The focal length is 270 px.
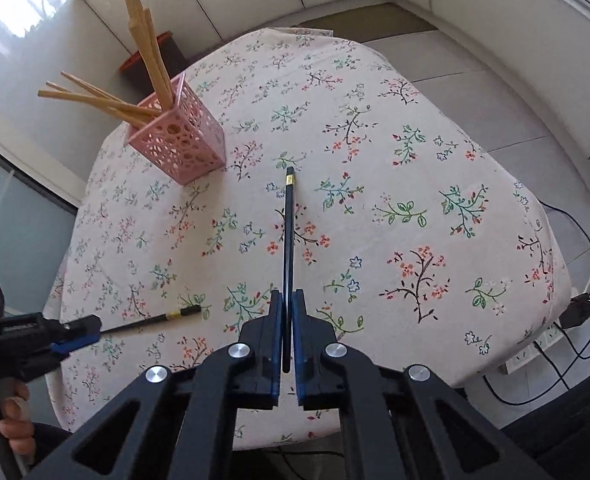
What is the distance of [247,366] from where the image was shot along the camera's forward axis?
0.250 feet

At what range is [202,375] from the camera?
0.066 meters

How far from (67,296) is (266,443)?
15.88 inches

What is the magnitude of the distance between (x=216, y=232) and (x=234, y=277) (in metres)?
0.055

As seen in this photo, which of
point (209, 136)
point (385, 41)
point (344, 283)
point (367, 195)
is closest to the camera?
point (344, 283)

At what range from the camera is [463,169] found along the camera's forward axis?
19.7cm

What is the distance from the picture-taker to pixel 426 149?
0.713ft

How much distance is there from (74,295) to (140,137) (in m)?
0.299

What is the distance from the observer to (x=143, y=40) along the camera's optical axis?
11.6 centimetres

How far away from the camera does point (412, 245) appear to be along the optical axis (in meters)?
0.192

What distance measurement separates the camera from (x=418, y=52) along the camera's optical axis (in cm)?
63.9

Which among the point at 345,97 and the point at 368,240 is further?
the point at 345,97

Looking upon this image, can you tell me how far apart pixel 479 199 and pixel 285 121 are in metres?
0.226

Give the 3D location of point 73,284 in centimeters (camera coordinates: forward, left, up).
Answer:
(32.5, 37.1, -7.8)

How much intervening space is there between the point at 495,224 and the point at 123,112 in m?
0.379

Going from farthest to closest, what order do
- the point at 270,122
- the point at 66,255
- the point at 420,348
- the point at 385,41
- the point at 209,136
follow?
the point at 385,41 > the point at 66,255 > the point at 270,122 > the point at 209,136 > the point at 420,348

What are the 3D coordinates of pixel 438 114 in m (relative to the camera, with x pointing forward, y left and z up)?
(0.227, -0.153, 0.131)

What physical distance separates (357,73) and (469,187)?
0.209m

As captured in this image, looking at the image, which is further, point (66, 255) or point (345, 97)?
point (66, 255)

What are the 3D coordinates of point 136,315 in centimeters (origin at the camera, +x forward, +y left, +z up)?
(25.3, 17.8, -8.7)

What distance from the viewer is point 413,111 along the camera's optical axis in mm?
238

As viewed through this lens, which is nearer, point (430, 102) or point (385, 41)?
point (430, 102)

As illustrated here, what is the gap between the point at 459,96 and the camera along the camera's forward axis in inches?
20.83
